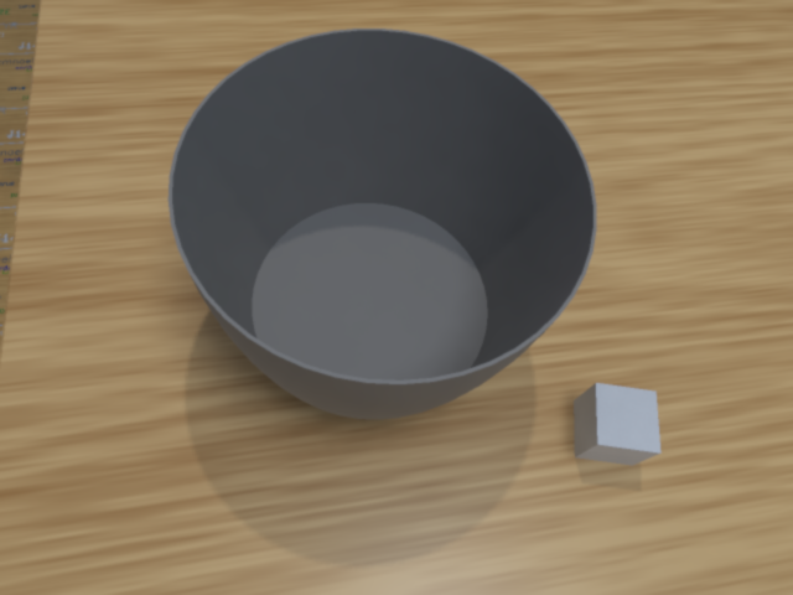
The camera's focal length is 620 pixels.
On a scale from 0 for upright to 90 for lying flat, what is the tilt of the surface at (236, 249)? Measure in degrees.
12
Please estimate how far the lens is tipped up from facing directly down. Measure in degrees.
26
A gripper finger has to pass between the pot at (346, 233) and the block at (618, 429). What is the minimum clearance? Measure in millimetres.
47
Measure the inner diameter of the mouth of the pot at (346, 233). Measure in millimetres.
165
